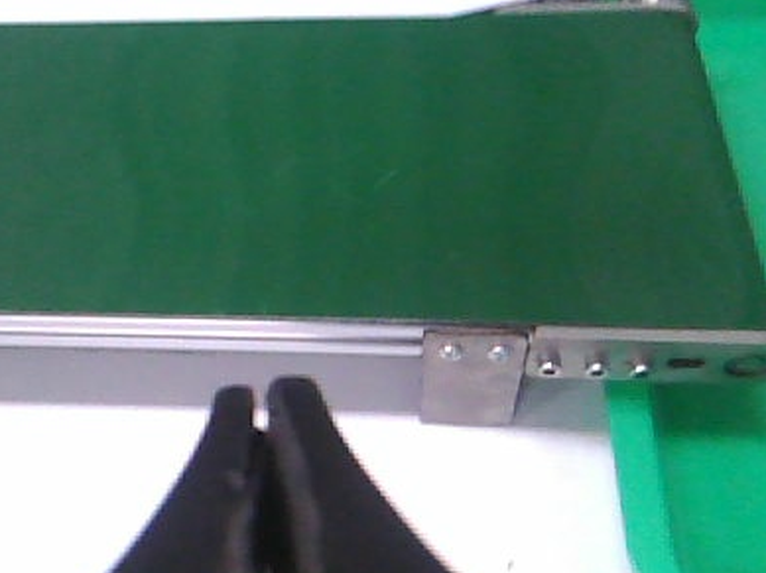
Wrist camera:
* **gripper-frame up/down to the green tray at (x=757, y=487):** Down: 14.2 cm.
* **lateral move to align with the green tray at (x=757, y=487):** Right: 16.8 cm.
